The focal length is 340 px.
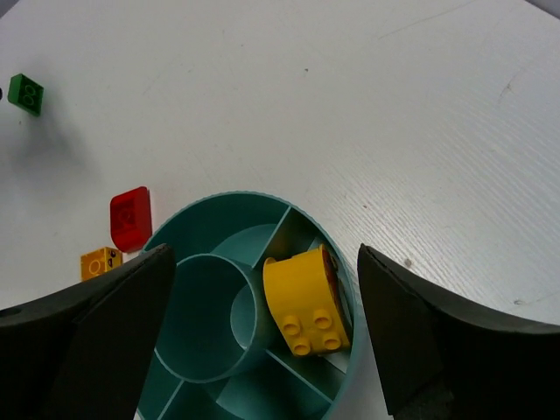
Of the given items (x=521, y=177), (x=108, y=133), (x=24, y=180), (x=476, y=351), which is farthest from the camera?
(x=24, y=180)

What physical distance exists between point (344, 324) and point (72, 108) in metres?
0.450

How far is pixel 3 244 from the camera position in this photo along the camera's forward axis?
1.352ft

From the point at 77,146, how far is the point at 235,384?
1.139 ft

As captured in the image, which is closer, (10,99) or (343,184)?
(343,184)

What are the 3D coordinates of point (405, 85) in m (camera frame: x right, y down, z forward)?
(0.109, -0.113, 0.297)

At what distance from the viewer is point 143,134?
1.265 ft

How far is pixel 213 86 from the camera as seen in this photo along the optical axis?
0.370 m

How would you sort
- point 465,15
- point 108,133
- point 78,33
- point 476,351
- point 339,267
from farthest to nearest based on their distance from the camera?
point 78,33 → point 108,133 → point 465,15 → point 339,267 → point 476,351

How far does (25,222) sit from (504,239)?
1.630 ft

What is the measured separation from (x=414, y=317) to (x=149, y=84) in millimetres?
413

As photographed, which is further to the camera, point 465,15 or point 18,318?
point 465,15

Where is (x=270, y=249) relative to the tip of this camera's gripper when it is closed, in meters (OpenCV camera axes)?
(0.001, 0.003, 0.045)

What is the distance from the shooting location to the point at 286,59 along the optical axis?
0.348 meters

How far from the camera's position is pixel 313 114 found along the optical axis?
0.319m

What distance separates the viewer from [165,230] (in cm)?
22.4

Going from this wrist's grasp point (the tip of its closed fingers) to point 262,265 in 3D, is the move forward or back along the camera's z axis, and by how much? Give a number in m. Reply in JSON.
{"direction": "forward", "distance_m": 0.039}

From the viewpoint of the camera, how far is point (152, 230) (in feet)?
1.127

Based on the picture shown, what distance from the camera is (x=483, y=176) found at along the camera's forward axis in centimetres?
25.6

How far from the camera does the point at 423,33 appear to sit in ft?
1.000

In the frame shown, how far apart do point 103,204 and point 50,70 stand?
0.259 metres

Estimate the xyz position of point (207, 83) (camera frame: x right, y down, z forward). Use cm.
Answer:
(-8.0, -14.4, 37.4)

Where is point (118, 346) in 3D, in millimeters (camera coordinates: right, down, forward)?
(-47, 38, 99)

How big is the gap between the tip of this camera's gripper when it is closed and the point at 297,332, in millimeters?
46

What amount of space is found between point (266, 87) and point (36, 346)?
1.058 feet

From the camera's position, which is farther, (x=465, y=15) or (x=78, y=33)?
(x=78, y=33)

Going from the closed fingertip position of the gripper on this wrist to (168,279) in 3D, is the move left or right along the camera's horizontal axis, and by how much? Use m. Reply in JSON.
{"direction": "left", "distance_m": 0.041}
